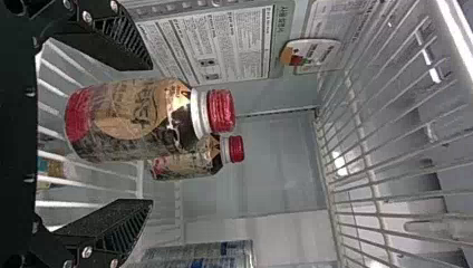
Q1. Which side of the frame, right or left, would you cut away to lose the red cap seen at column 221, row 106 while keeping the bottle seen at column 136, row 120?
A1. Right

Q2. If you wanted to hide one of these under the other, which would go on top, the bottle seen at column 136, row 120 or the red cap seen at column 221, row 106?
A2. The bottle

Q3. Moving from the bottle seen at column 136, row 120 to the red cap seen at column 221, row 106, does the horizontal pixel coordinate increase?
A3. Yes

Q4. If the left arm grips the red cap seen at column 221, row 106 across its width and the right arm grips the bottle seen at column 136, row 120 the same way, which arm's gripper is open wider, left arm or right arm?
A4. Right arm

